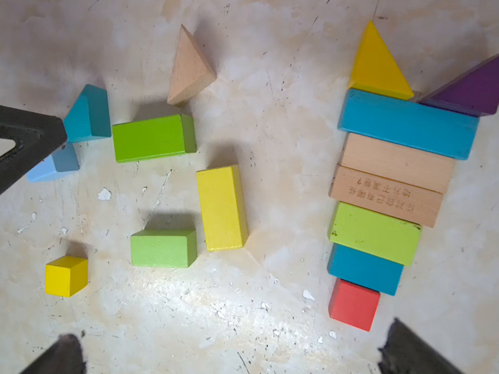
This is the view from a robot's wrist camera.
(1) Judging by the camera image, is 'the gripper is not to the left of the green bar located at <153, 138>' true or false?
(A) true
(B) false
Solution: A
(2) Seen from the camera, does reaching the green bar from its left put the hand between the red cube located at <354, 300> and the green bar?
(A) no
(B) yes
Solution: A
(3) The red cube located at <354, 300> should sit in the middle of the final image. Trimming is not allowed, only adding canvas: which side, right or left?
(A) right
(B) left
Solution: A
